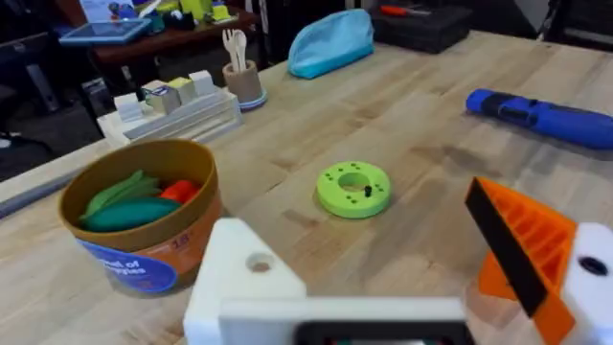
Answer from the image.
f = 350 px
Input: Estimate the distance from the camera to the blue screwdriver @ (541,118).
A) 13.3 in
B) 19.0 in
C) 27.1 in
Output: B)
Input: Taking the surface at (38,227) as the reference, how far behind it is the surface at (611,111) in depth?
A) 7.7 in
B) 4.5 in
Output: B)
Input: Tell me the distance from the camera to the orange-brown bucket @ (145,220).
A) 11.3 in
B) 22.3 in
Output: A)
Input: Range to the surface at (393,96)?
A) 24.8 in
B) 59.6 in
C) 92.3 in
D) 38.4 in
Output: A)
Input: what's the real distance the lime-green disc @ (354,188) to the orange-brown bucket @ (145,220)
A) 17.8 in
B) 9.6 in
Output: B)
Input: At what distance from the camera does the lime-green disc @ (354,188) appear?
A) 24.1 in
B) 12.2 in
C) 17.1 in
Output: C)
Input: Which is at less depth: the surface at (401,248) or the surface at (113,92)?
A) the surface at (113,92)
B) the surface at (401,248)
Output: B)
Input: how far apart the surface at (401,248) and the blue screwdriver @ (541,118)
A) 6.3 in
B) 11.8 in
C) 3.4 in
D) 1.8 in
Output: B)
